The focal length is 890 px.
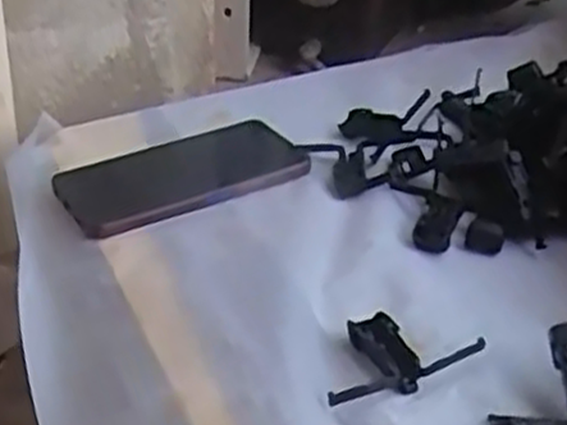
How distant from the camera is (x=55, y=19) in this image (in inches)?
27.75

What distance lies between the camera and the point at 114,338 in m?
0.48

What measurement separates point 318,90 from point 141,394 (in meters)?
0.35

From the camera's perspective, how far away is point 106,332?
0.49 m

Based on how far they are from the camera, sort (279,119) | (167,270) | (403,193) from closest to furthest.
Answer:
1. (167,270)
2. (403,193)
3. (279,119)

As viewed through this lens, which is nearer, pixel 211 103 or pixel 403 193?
pixel 403 193

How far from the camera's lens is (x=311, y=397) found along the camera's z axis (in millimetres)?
427

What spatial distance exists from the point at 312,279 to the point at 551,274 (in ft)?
0.45

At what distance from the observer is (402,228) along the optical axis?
1.796 feet

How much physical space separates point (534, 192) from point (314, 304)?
0.17m

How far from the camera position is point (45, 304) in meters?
0.51

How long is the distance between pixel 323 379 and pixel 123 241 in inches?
6.56

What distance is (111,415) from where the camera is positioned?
17.21 inches

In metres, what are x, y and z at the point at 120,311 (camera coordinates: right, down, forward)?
(-0.092, 0.056, 0.498)

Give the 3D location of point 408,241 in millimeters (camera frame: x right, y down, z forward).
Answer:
(74, 17, 541)

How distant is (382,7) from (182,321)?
0.51 metres

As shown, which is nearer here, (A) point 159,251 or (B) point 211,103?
(A) point 159,251

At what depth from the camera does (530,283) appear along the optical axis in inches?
20.37

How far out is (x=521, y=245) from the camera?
1.796 feet

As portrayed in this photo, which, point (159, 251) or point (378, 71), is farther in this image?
point (378, 71)

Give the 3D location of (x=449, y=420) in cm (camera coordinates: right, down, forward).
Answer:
(7.6, 9.6, 42.5)

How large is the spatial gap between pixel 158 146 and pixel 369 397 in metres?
0.27

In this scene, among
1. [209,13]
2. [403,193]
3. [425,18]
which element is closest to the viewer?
[403,193]
